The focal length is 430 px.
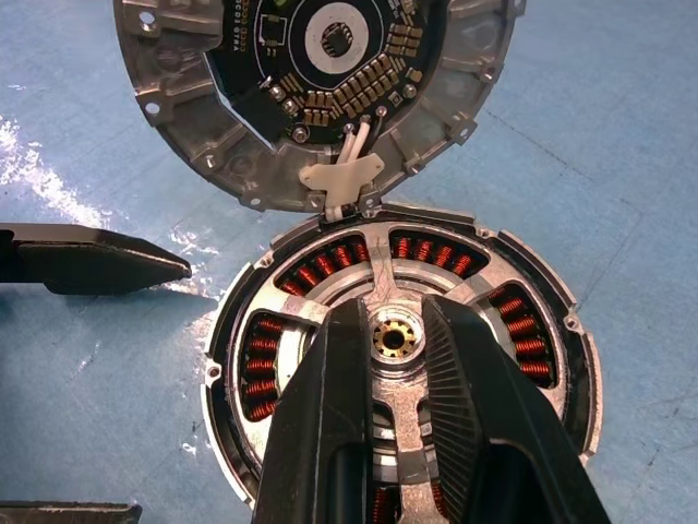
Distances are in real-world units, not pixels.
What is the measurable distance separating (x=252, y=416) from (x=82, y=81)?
0.237 meters

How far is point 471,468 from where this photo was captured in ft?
0.205

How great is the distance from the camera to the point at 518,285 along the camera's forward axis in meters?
0.112

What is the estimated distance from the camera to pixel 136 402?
0.145 meters

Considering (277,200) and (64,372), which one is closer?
(277,200)

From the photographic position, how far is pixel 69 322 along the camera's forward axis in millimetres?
163

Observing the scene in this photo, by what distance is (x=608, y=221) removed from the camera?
162 millimetres

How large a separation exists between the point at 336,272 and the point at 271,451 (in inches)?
2.54

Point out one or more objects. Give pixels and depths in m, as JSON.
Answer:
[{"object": "lid", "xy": [328, 66], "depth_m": 0.103}, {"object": "spoked rotor", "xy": [376, 268], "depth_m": 0.117}]

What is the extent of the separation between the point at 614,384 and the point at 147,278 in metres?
0.158

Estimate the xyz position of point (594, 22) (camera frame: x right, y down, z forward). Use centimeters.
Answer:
(13.1, -12.6, 22.3)

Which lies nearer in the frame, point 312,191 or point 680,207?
point 312,191

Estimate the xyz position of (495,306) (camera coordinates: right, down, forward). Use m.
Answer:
(0.040, 0.012, 0.115)

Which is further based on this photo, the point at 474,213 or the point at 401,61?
the point at 474,213

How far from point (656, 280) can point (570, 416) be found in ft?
0.251

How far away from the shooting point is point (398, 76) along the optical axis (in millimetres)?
110

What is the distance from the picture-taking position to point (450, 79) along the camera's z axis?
11.0 centimetres

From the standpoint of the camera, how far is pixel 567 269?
15.4 cm
